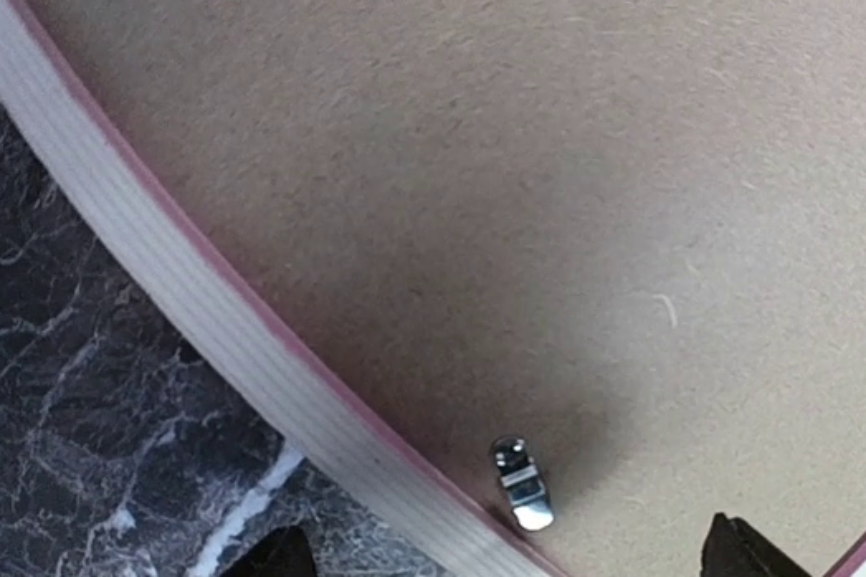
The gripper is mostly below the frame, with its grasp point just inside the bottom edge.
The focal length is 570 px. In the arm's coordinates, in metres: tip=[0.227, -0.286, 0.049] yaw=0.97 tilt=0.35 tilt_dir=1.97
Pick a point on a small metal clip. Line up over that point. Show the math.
Small metal clip: at (523, 485)
Going straight down, the gripper lands at: (487, 496)
Error right in the picture ≈ 0.007 m
Error up in the picture ≈ 0.002 m
Picture right, in the arm's axes = (cos(yaw), sin(yaw)) = (cos(0.97), sin(0.97)) = (0.565, 0.825)
Picture up, in the arm's axes = (-sin(yaw), cos(yaw)) = (-0.825, 0.565)
Move = error right * picture right + error up * picture up = 0.007 * (0.565, 0.825) + 0.002 * (-0.825, 0.565) = (0.002, 0.007) m
Target = tip + move = (0.227, -0.286) + (0.002, 0.007) = (0.229, -0.279) m
Distance to move = sqrt(0.002^2 + 0.007^2) = 0.007 m
Lined up before moving (within 0.02 m)? 0.007 < 0.02, so yes
